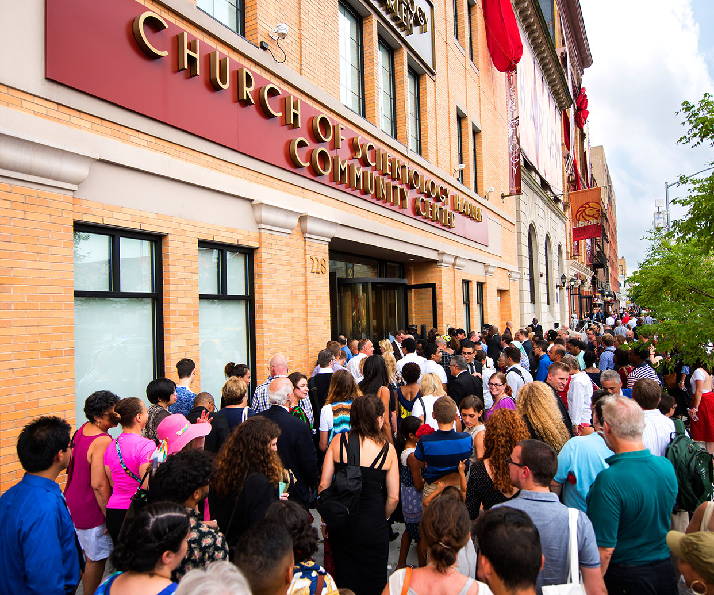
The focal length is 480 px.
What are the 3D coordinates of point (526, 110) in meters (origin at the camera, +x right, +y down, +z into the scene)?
(8.93, -9.89, 25.50)

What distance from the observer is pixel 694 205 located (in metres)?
5.07

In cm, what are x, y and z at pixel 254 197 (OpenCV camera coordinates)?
(-165, -161, 779)

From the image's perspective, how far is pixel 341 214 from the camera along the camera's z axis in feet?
33.1

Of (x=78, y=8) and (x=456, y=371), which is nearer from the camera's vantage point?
(x=78, y=8)

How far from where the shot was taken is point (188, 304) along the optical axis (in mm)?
6586

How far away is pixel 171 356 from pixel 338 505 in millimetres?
3773

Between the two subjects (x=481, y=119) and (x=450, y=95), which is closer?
(x=450, y=95)

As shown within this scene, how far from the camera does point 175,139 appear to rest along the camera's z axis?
6.52 m

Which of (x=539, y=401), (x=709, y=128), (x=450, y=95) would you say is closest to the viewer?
(x=539, y=401)

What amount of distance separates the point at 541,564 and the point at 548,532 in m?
0.61

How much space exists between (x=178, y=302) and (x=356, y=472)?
13.1ft

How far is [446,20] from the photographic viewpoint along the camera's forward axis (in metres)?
16.4

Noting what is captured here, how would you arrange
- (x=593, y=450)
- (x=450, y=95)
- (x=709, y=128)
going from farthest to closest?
(x=450, y=95)
(x=709, y=128)
(x=593, y=450)

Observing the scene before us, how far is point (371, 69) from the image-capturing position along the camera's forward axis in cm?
1178

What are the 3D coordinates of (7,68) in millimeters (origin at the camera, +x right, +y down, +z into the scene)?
(-3390, -2223, 4684)

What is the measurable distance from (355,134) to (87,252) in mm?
6785

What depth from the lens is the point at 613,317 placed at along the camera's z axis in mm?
31406

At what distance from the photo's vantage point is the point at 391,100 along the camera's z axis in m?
13.2

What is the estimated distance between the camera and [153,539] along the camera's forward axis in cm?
213

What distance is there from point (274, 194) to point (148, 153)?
2.45 metres

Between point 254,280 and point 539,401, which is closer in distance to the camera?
point 539,401

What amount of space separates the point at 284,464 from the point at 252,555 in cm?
212
